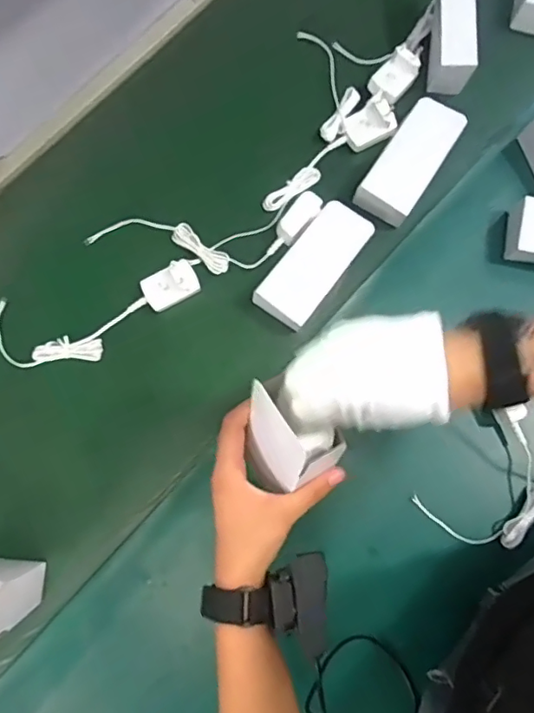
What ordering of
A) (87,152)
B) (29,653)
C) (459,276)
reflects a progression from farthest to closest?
(87,152)
(459,276)
(29,653)

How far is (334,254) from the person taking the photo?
0.624 metres

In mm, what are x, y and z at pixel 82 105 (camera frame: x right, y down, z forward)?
(-242, -331, 732)

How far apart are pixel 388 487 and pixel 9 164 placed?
59.9 centimetres

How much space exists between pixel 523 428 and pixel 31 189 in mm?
687

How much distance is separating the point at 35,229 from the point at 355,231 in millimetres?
435

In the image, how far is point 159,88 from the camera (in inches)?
29.98

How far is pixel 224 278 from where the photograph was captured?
0.646m

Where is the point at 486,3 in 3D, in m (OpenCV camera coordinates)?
(0.289, -0.462, 0.722)

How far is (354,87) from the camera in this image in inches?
27.04

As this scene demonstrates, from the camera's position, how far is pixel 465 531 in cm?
60.4

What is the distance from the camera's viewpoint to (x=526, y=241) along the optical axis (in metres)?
0.621

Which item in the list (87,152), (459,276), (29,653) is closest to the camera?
(29,653)

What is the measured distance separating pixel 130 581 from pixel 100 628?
2.43 inches

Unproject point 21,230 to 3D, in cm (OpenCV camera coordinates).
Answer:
(-32.8, -17.0, 74.6)

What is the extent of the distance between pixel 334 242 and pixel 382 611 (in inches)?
15.83

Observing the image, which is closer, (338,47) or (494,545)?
(494,545)

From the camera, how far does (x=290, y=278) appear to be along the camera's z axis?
621 mm

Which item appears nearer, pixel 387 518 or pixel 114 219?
pixel 387 518

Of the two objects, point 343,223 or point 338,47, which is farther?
point 338,47

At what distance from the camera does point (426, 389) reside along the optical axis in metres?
0.319

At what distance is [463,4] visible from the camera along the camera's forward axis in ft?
2.106

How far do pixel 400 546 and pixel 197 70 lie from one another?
660 mm
